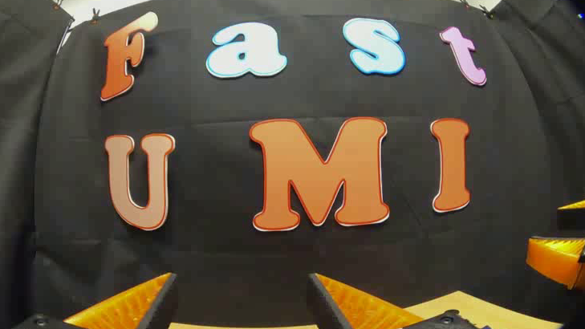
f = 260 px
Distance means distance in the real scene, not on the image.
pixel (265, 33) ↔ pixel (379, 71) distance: 37.5cm.
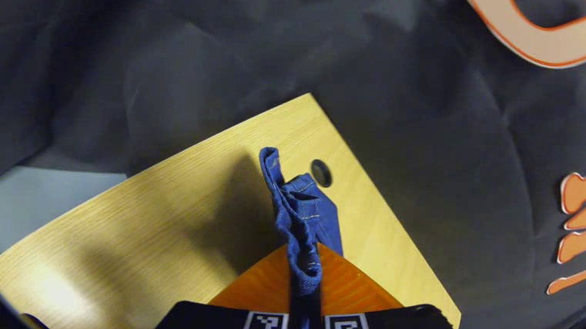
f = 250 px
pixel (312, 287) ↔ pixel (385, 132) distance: 44.6cm.
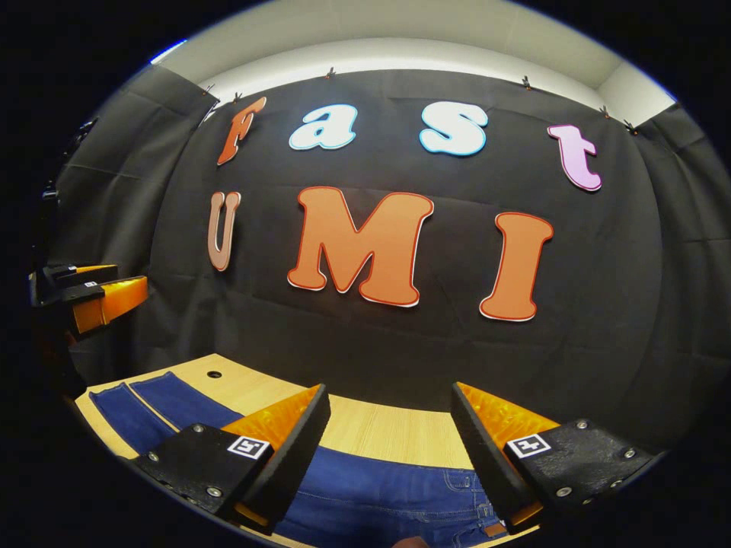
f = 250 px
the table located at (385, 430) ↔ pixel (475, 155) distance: 84.6cm.
